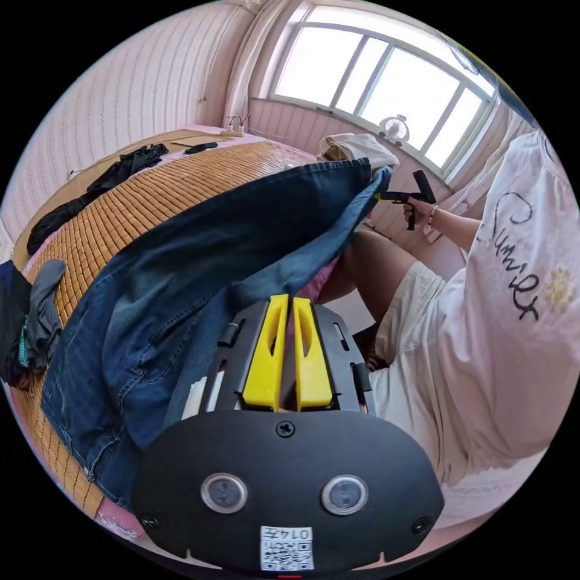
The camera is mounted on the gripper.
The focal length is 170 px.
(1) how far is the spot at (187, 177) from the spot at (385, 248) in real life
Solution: 679 mm or so.
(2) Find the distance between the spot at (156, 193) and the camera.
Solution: Around 371 mm.
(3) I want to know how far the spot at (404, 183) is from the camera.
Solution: It's 1061 mm away.
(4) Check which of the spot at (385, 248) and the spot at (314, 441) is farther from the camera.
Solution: Looks like the spot at (385, 248).
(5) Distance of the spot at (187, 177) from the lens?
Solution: I'd say 447 mm.
